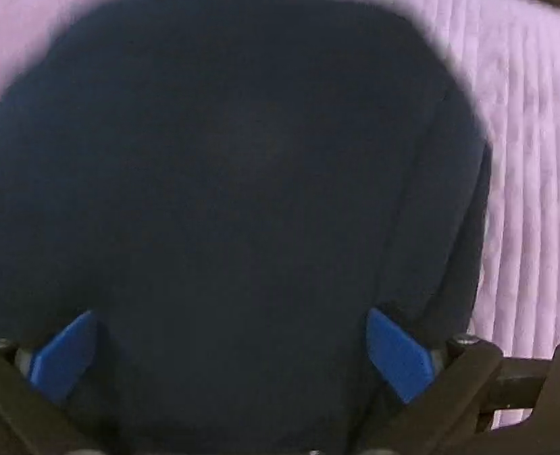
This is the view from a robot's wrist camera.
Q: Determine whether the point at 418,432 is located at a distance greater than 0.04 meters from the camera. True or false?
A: True.
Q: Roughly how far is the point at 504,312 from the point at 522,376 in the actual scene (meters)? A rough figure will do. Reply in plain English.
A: They're about 0.13 meters apart.
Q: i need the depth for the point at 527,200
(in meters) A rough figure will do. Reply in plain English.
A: The point at 527,200 sits about 0.24 meters away.
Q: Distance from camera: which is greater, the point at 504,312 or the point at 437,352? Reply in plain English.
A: My answer is the point at 504,312.
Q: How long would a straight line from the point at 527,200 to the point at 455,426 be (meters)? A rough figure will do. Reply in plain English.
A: Roughly 0.20 meters.
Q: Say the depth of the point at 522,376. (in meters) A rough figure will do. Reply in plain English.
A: It's about 0.08 meters away.
